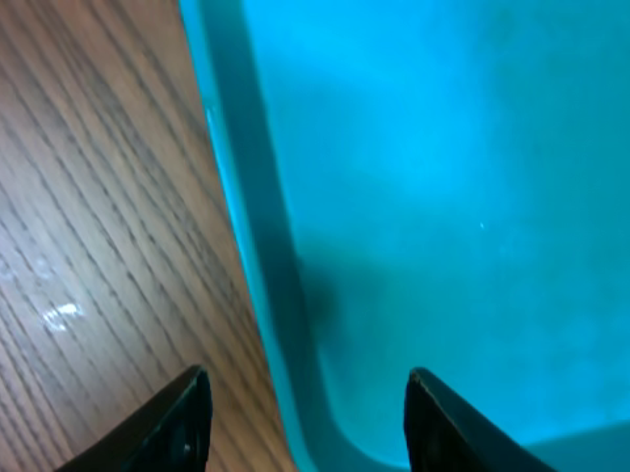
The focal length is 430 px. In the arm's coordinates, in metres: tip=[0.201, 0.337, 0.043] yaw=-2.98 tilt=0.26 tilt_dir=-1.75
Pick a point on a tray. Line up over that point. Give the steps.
Tray: pixel (471, 146)
Going straight down, the gripper lands at: (293, 312)
Gap right in the picture ≈ 0.058 m
Gap up in the picture ≈ 0.054 m
Picture right, in the arm's axes = (cos(yaw), sin(yaw)) = (cos(-2.98), sin(-2.98)) = (-0.987, -0.161)
Picture up, in the arm's axes = (-sin(yaw), cos(yaw)) = (0.161, -0.987)
Move = gap right · picture right + gap up · picture up = 0.058 · (-0.987, -0.161) + 0.054 · (0.161, -0.987) = (-0.049, -0.063) m
Target = tip + move = (0.201, 0.337) + (-0.049, -0.063) = (0.152, 0.274) m
Distance to move = √((-0.049)² + (-0.063)²) = 0.080 m
Lined up before moving (within 0.02 m)? 0.080 ≥ 0.02, so no
